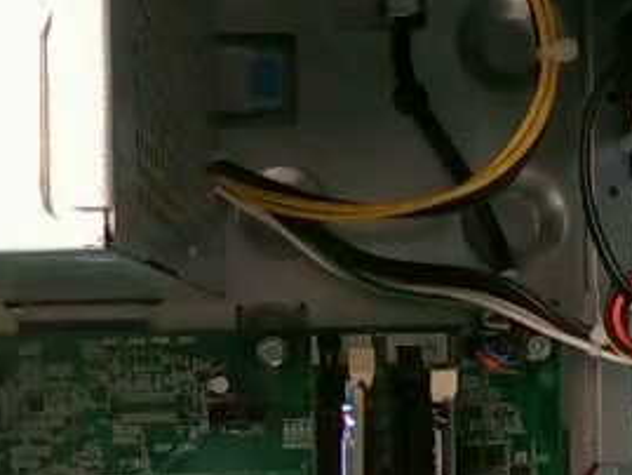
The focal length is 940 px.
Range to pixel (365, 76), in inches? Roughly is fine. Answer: 11 inches, roughly.
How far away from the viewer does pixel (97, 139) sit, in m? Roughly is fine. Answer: I'd estimate 0.11 meters.
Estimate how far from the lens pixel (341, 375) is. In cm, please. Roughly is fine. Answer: About 25 centimeters from the camera.
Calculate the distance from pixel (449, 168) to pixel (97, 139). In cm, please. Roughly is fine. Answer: Estimated: 17 centimeters.
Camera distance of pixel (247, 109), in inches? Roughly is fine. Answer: Depth: 11 inches.
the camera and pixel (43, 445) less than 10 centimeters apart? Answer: No
